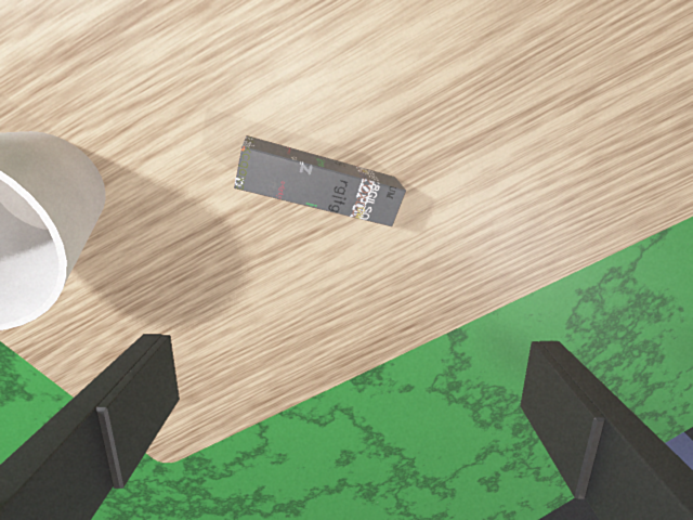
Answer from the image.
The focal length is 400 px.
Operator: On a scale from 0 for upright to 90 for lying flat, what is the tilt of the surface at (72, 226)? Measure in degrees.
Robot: About 9°.
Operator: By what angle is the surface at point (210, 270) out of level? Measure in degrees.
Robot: About 0°.
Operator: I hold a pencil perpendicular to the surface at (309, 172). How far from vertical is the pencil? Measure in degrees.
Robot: About 1°.
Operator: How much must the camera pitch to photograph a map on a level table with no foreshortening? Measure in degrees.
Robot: About 29°.
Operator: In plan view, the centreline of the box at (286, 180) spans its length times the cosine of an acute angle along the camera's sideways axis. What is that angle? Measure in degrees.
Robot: About 17°.
